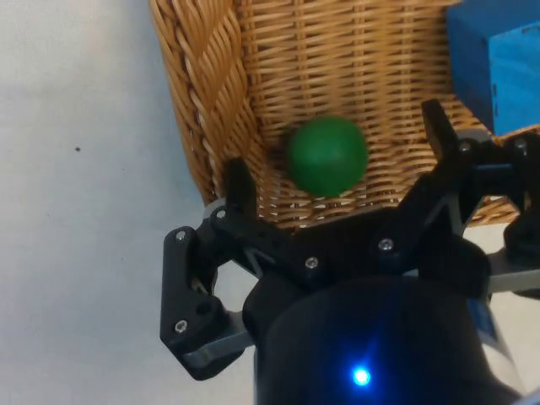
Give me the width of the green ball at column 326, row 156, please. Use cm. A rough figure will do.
Approx. 4cm.
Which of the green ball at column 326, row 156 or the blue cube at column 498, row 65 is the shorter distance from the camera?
The blue cube.
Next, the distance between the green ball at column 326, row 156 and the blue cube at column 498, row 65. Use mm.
Approx. 87mm.
